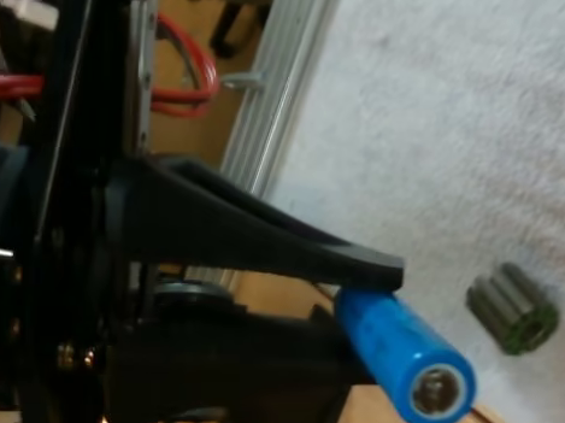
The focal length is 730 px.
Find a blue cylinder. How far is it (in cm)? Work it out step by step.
Location: (427, 379)
Edges: (372, 373), (434, 331)
Apparent size = √((434 − 372)² + (373 − 331)²) = 75 px
Physical size ≈ 1.7 cm
Depth = focal length × physical size ÷ apparent size = 730 × 1.7 ÷ 75 = 16.5 cm
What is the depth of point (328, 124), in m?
0.633
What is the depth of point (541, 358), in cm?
43.2
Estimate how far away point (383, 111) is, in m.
0.578
